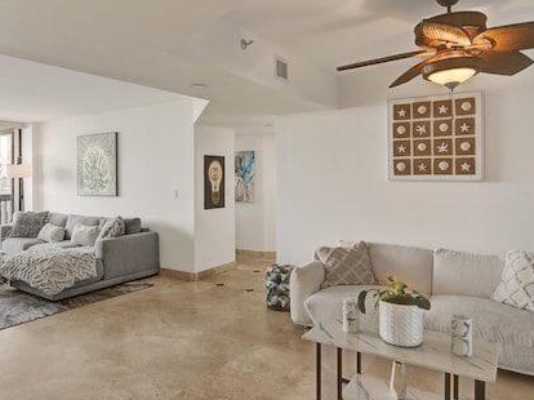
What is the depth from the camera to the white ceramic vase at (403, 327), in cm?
225.8
